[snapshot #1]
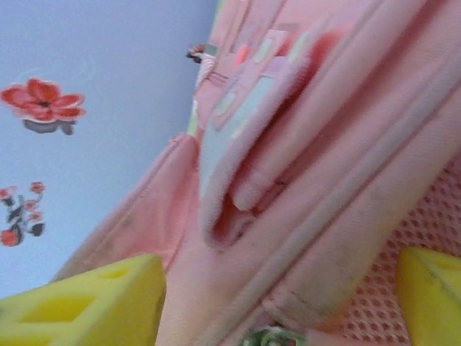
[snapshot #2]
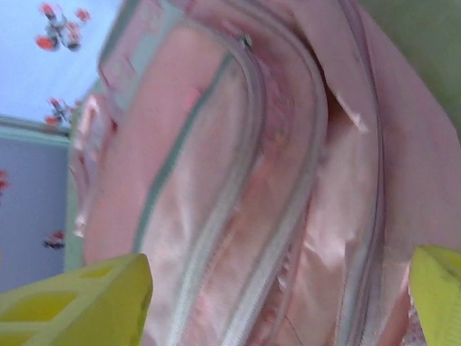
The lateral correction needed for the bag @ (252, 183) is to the left.
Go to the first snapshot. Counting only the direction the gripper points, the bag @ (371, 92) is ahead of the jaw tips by 0.8 inches.
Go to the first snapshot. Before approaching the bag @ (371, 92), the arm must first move 1.0 inches to the right and 1.6 inches up.
